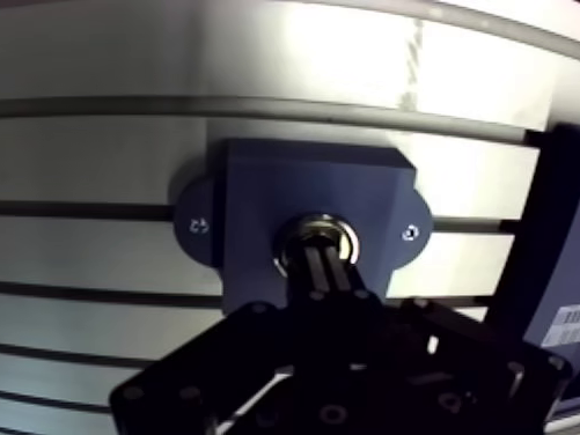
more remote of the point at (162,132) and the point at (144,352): The point at (144,352).
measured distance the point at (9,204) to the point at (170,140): 92 millimetres.
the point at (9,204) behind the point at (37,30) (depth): 40 millimetres.
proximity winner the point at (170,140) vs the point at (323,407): The point at (323,407).
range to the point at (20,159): 173 millimetres.
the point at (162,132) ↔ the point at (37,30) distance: 70 millimetres.
